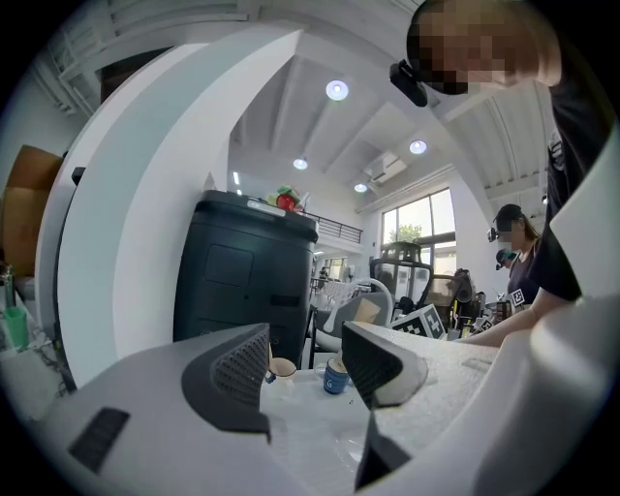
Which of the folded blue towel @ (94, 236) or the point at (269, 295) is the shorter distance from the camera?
Not in the image.
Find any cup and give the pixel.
(336, 378)
